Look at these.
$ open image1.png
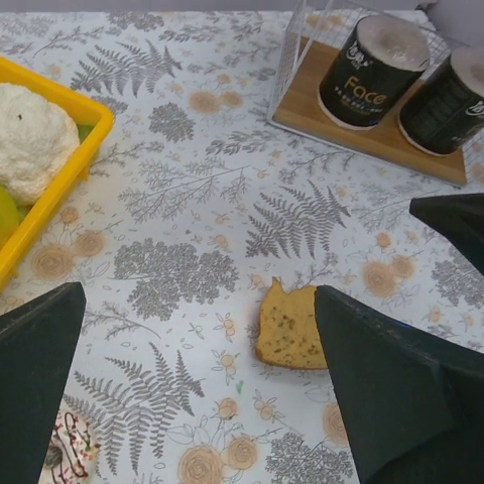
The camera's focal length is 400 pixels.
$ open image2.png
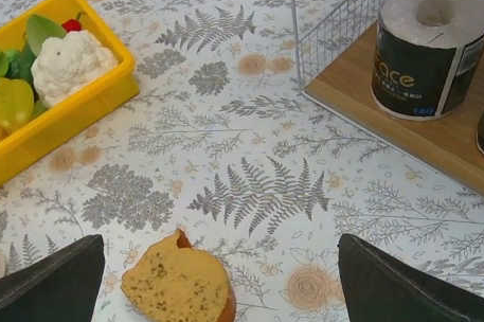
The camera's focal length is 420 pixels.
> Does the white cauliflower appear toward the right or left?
left
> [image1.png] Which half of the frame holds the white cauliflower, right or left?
left
